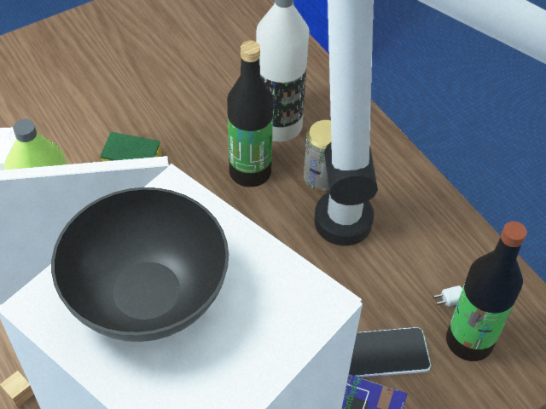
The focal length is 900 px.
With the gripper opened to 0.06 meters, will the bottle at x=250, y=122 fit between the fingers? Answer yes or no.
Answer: no
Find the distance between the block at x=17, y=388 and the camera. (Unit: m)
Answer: About 1.32 meters from the camera.
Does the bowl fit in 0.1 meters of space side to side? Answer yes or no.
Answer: no
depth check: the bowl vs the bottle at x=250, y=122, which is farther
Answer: The more distant is the bottle.
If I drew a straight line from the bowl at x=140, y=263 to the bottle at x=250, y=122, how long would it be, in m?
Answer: Best guess: 0.60 meters.
